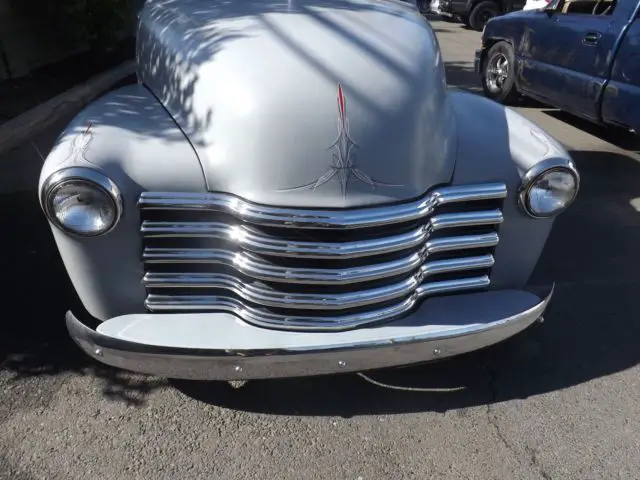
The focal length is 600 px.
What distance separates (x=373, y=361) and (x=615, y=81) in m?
4.74

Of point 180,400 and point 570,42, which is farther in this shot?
point 570,42

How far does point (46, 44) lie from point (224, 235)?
8.10 meters

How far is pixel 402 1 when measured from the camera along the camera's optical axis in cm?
392

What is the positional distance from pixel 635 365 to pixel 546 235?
35.6 inches

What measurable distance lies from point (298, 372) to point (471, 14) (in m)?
16.3

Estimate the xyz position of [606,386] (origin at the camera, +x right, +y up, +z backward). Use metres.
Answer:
(1.41, -0.72, -2.95)

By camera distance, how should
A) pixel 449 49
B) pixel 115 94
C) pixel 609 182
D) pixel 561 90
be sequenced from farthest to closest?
pixel 449 49 > pixel 561 90 > pixel 609 182 > pixel 115 94

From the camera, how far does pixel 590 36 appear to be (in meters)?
6.20

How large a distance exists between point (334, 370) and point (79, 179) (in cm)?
123

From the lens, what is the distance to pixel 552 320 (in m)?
3.46

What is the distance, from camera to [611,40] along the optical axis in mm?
5887

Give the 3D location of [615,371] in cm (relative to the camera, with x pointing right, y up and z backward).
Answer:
(150, -67, -306)

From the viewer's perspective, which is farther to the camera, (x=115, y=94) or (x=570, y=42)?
(x=570, y=42)

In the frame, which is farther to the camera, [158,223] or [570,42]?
[570,42]

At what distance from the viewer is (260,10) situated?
3.18 m

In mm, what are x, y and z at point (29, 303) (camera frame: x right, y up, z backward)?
(-1636, -358, -3389)

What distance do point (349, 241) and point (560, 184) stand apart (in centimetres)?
106

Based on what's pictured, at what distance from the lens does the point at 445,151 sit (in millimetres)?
2660

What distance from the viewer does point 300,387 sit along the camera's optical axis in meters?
2.87

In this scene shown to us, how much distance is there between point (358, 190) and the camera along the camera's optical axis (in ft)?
7.88

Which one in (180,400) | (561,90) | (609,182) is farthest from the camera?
(561,90)

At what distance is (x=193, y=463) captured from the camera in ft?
7.98
